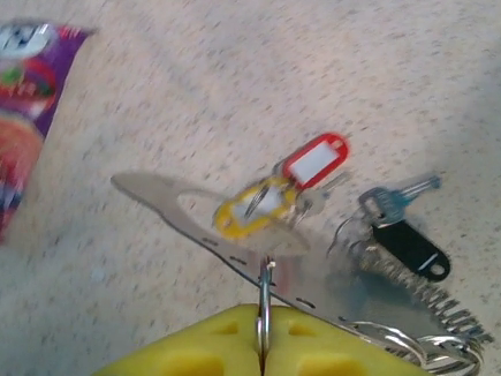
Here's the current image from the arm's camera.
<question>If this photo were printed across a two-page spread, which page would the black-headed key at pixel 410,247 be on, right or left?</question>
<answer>right</answer>
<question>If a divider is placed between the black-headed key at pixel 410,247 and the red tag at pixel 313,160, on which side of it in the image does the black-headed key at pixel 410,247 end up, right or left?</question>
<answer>right</answer>
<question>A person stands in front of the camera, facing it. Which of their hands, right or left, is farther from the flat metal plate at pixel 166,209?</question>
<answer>left</answer>
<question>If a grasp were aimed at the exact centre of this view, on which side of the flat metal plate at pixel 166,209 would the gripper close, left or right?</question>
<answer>right</answer>
